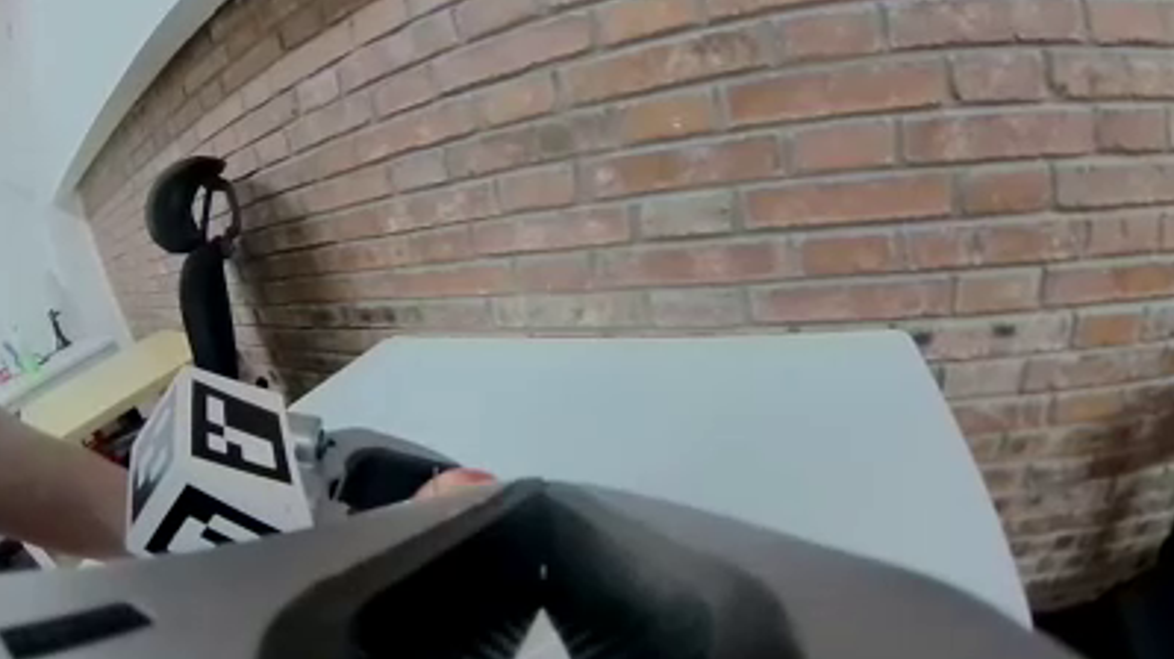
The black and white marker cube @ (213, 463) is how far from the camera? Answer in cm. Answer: approx. 14.8 cm
